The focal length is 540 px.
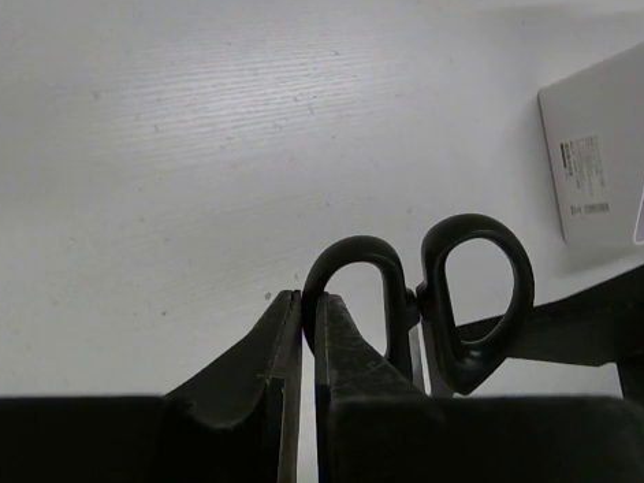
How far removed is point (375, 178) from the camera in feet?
1.344

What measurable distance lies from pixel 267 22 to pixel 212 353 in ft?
0.777

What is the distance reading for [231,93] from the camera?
375 millimetres

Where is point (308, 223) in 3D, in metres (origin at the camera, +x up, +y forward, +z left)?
(0.013, 0.390, 0.010)

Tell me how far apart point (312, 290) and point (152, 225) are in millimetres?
242

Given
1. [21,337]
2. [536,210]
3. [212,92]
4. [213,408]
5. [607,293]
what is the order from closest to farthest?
[213,408], [607,293], [21,337], [212,92], [536,210]

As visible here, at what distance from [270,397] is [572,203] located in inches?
17.30

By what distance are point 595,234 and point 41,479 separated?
1.543ft

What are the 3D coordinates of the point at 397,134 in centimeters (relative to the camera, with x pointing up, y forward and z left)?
(8.3, 41.7, -5.9)

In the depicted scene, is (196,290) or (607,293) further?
(196,290)

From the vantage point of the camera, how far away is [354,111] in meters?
0.406

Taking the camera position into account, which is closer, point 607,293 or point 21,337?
point 607,293

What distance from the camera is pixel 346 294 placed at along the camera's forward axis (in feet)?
1.308

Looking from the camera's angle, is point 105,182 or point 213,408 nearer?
point 213,408

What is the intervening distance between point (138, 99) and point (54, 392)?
7.61 inches

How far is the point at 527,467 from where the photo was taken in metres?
0.031

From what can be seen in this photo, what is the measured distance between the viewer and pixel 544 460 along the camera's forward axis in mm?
32

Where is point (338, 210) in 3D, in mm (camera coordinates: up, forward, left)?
(23, 399, -12)

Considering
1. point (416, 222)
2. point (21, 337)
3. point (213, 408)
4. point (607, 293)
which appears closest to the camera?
point (213, 408)

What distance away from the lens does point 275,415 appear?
0.256 ft

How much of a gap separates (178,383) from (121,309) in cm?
6.2

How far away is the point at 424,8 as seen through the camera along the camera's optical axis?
0.429m

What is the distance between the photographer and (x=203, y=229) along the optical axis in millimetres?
365
